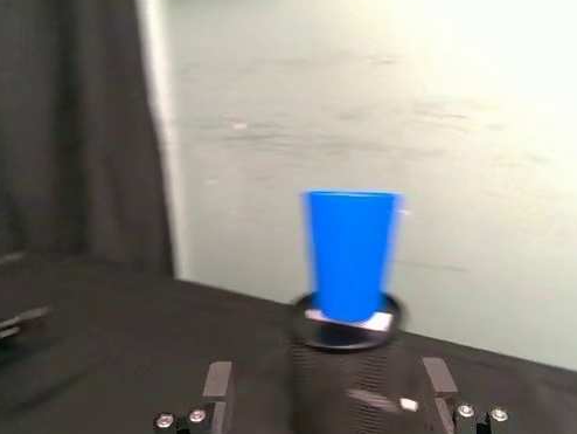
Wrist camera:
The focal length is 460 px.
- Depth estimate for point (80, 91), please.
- 84.5cm
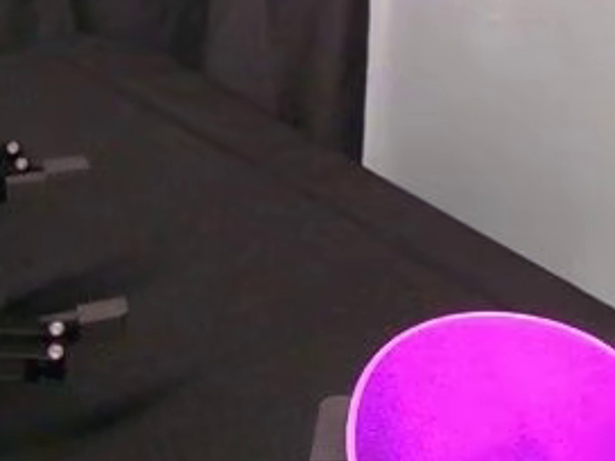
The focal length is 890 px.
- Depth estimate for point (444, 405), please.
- 17.2cm
